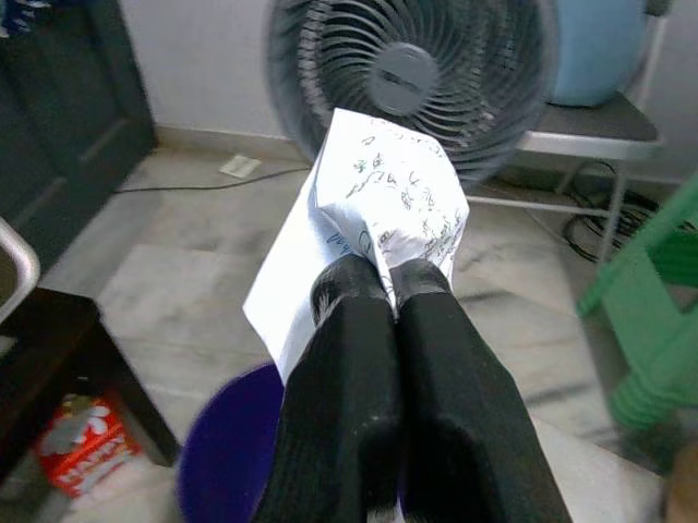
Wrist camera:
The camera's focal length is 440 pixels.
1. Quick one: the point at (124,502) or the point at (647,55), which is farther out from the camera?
The point at (647,55)
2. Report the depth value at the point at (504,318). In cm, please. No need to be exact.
Approx. 100 centimetres
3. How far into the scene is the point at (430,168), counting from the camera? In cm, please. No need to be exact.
Approx. 11 centimetres
